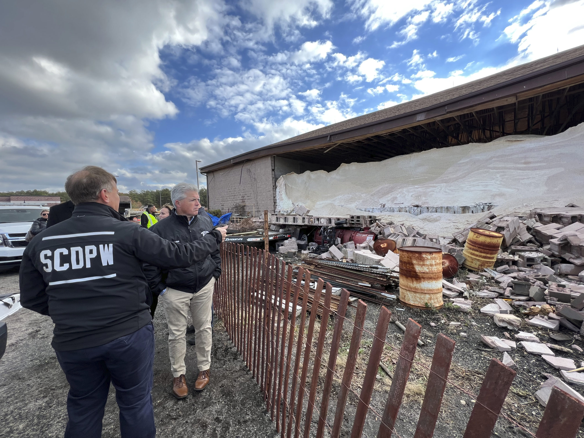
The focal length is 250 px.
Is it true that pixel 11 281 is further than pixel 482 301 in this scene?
Yes

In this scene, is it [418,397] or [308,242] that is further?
[308,242]

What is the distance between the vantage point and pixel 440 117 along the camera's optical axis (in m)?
8.01

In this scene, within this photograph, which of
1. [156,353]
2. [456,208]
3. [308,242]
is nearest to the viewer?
[156,353]

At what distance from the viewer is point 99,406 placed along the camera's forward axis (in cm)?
162

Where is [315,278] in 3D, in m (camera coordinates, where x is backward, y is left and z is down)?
(-5.35, -0.51, 1.30)

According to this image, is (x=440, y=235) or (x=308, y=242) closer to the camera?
(x=440, y=235)

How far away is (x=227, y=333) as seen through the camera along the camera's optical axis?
3.62 m

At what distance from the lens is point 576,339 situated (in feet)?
10.3

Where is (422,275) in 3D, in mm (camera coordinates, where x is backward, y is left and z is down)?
(-4090, -2181, 949)

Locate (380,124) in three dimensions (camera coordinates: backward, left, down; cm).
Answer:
(-927, -336, -357)

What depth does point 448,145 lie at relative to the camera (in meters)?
12.1

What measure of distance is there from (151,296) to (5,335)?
1.49 meters

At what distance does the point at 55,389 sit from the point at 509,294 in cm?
669

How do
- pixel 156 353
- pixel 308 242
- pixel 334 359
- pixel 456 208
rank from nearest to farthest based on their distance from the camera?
pixel 334 359 → pixel 156 353 → pixel 456 208 → pixel 308 242

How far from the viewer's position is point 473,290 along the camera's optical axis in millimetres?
4867

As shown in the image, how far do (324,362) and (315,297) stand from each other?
1615 millimetres

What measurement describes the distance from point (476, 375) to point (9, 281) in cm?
959

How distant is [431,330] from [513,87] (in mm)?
7060

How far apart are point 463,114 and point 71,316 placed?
1134 cm

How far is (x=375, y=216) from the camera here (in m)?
9.21

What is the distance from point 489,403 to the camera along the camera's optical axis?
2.79 feet

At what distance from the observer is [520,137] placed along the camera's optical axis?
26.6ft
